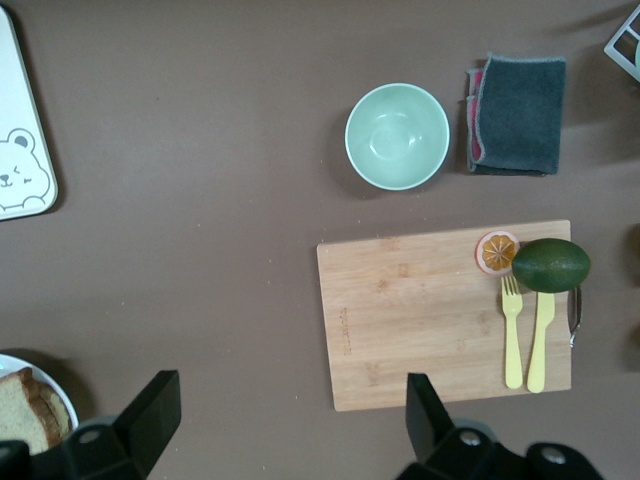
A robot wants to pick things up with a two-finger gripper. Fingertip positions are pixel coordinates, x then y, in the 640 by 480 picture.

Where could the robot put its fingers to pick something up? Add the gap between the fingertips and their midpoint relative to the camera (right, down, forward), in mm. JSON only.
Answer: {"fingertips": [[544, 297], [548, 230]], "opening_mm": 85, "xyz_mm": [275, 28, 472]}

